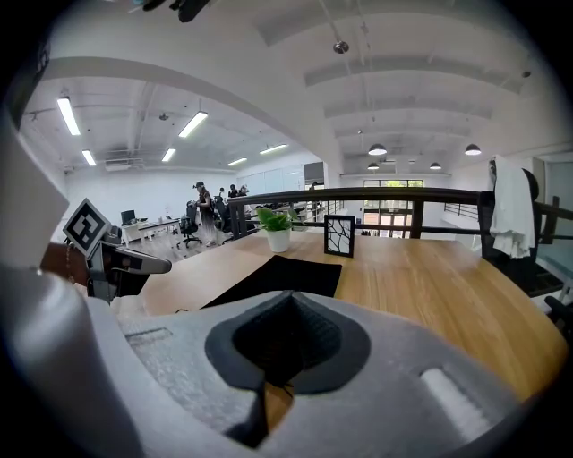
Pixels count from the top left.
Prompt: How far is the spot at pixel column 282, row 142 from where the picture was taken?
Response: 463.5 centimeters

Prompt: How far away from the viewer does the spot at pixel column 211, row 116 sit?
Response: 276.5 centimeters

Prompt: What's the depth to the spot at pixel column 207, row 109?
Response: 246.1 centimeters

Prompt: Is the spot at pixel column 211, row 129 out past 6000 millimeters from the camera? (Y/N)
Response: N

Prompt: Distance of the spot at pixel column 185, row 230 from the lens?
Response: 296.7 centimeters

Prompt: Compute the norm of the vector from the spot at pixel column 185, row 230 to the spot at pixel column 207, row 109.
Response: 313.3 centimeters

